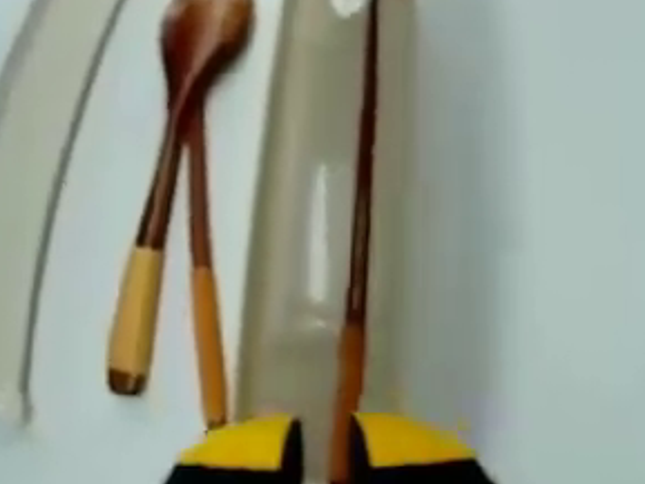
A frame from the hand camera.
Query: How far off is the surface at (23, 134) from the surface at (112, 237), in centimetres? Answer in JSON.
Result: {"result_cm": 7.2}
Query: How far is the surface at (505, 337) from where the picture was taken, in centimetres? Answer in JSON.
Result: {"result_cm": 15.7}
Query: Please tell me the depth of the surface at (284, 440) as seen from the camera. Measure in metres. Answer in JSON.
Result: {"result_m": 0.098}
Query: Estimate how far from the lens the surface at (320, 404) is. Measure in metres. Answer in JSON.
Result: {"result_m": 0.154}
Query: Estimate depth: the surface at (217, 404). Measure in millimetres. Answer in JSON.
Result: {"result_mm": 150}
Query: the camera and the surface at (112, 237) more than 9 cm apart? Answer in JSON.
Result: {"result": true}
